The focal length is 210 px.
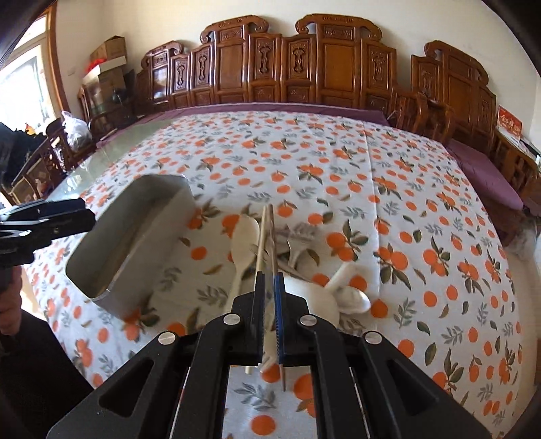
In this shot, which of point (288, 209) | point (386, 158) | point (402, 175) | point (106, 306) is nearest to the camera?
point (106, 306)

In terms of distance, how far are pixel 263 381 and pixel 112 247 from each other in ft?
0.947

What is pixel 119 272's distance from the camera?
0.549 ft

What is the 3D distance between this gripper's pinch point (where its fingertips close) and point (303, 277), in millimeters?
93

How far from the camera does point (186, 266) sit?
9.25 inches

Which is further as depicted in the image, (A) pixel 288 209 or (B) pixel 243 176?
(B) pixel 243 176

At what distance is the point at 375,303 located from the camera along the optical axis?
188 mm

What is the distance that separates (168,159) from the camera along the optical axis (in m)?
0.442

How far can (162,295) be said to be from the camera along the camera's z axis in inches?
8.24

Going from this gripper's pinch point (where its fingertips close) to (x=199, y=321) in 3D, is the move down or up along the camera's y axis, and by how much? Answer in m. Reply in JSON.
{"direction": "down", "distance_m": 0.059}

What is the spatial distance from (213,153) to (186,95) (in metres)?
1.327

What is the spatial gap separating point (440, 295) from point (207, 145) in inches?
21.40

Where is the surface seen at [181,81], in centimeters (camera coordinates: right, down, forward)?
(-69.3, -115.8, 123.3)

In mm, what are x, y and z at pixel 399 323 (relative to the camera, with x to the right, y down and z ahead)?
(135, 99, 167)

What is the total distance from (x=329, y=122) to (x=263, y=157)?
0.290m

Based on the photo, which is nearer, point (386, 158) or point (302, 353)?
point (302, 353)

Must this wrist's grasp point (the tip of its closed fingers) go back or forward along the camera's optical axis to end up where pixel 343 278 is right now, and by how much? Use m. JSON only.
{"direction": "forward", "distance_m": 0.077}

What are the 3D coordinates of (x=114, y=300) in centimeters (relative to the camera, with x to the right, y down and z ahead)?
(-15.9, 7.5, 16.1)

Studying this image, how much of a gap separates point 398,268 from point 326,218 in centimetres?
11.8

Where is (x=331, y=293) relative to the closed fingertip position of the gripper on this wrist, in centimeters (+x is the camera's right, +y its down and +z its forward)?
(5.9, 2.8, 6.0)

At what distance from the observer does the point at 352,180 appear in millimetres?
332

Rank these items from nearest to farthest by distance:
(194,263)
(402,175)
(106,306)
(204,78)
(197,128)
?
(106,306) < (194,263) < (402,175) < (197,128) < (204,78)

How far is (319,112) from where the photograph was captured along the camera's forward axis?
0.942m

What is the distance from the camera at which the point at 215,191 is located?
333mm

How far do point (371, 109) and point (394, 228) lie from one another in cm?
109.6

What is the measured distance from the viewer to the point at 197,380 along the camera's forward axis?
0.144 feet

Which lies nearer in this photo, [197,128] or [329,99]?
[197,128]
